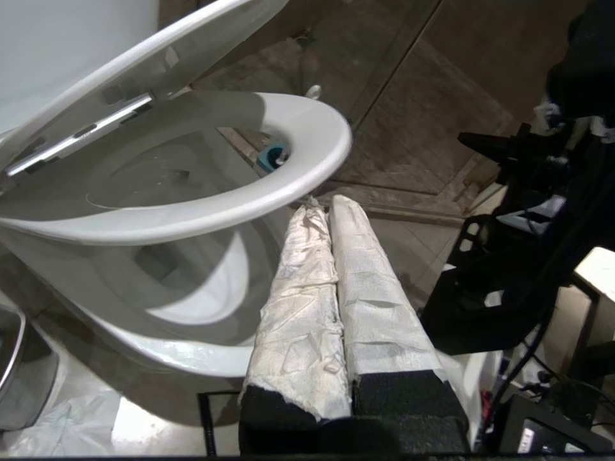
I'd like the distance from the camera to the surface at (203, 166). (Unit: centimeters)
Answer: The camera is 75.9 centimeters from the surface at (203, 166).
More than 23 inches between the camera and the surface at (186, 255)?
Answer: Yes
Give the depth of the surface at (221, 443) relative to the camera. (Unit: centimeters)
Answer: About 86.2 centimeters.
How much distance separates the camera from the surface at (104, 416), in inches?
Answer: 33.4 inches from the camera.
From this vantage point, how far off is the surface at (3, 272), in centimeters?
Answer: Its depth is about 91.9 centimeters.
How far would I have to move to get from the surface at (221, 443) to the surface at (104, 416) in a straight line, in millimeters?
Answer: approx 254 millimeters
